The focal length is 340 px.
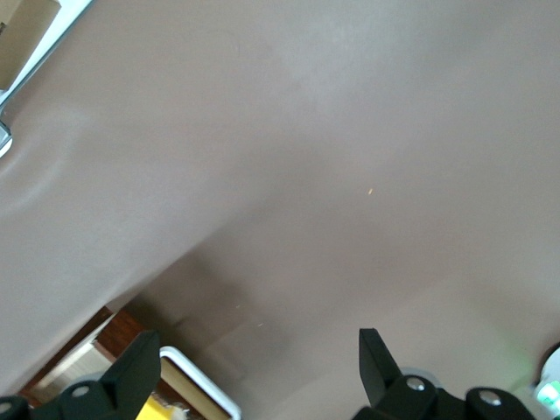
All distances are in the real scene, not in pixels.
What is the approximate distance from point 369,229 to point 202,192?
0.943ft

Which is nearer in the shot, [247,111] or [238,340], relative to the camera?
[247,111]

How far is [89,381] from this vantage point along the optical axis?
10.8 cm

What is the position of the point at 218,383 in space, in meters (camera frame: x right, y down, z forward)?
(-0.129, 0.348, 0.680)

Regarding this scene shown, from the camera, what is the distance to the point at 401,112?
0.515 m

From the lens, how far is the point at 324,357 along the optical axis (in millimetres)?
650

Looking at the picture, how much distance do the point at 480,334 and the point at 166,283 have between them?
58.7 cm

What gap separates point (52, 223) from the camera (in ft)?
1.948

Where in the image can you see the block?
(162, 409)

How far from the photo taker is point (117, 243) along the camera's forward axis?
0.599 meters

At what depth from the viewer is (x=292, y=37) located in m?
0.492

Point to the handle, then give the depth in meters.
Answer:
[197,381], 0.494 meters

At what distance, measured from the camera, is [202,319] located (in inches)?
25.07

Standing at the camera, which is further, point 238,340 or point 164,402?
point 238,340

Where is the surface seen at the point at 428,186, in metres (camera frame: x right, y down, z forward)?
(0.237, -0.040, 0.546)

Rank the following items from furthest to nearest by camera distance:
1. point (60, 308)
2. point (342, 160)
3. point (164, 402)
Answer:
point (60, 308) > point (342, 160) > point (164, 402)

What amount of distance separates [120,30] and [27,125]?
0.729ft

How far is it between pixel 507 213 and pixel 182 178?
1.766 ft

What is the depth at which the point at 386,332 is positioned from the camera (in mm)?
627
